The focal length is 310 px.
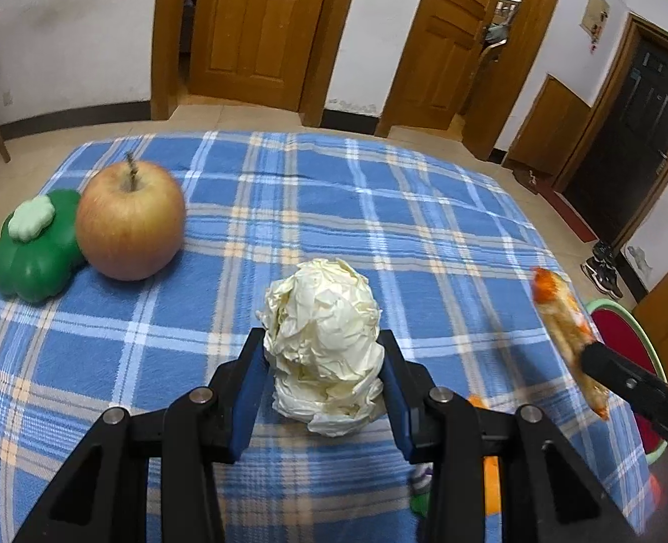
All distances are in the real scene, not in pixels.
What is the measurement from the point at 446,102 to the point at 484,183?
2.19m

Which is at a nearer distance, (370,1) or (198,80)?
(370,1)

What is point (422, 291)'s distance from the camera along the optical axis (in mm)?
210

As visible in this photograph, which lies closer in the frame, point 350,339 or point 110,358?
point 350,339

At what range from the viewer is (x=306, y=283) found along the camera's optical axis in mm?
102

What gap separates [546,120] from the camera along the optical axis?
1.79m

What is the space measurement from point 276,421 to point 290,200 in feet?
0.55

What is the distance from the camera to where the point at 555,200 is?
208.0cm

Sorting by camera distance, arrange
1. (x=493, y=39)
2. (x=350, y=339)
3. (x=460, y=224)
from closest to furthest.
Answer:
(x=350, y=339), (x=460, y=224), (x=493, y=39)

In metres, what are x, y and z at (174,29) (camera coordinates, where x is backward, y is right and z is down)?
(-1.089, -0.845, -1.278)

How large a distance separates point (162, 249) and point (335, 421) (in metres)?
0.12

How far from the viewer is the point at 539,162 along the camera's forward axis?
2.13 meters

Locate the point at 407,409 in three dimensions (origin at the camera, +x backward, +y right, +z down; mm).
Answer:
(-76, 20, 37)

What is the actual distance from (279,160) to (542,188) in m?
2.69

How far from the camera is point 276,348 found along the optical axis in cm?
10.3

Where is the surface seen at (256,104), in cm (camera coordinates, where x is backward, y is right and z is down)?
(-173.2, -49.4, -107.4)

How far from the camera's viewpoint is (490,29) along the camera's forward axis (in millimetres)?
1782

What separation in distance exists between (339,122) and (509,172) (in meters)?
1.45

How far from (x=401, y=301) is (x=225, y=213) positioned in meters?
0.14

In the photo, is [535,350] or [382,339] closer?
[382,339]

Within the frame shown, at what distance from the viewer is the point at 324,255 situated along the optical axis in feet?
0.69

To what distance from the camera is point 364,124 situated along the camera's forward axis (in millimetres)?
1713

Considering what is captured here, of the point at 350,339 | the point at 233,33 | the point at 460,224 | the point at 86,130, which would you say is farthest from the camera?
the point at 233,33
